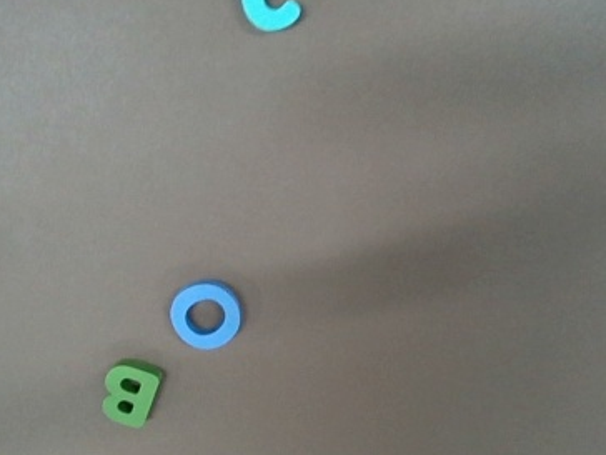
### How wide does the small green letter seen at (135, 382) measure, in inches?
1.0 inches

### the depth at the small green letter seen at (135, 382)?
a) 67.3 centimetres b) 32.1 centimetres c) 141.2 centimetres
b

